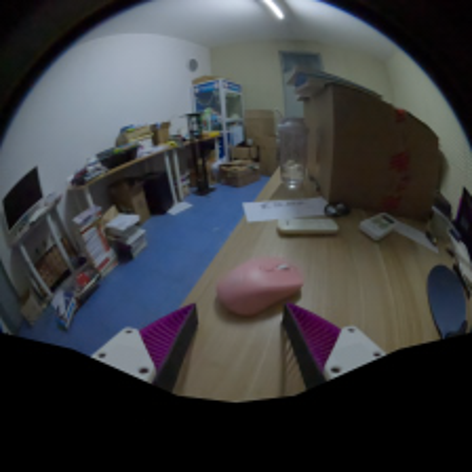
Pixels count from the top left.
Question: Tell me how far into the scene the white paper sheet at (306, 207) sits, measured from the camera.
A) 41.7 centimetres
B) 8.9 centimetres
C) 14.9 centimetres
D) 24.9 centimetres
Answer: A

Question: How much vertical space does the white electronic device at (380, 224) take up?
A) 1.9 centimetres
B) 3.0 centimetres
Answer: A

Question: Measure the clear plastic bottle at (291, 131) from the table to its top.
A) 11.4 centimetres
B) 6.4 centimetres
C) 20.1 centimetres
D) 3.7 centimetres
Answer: C

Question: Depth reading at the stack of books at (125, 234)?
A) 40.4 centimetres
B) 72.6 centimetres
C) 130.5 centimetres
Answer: C

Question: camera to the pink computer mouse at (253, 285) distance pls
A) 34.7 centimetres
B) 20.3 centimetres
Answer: B

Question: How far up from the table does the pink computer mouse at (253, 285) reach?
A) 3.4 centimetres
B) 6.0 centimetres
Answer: A

